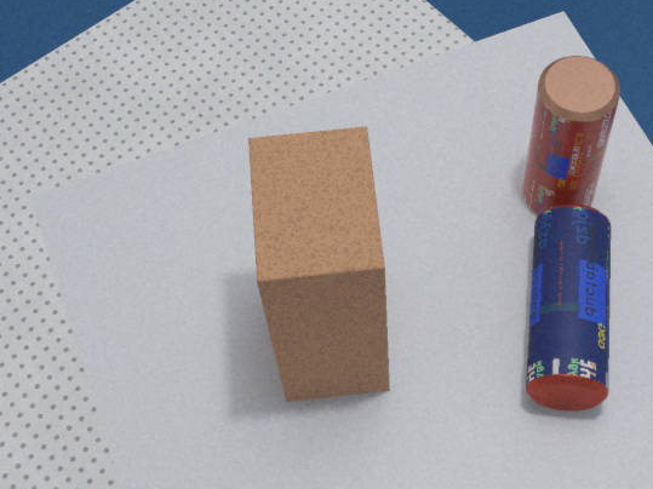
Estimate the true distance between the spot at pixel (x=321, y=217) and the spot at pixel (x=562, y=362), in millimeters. 195 mm
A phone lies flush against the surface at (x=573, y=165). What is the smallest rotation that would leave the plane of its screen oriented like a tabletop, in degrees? 90 degrees
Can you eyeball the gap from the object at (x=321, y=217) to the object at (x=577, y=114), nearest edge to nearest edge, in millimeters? 122 mm
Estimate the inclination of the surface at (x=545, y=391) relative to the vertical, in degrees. 1 degree
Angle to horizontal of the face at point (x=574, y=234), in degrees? 2 degrees
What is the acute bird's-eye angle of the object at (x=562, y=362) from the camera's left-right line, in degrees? 82 degrees
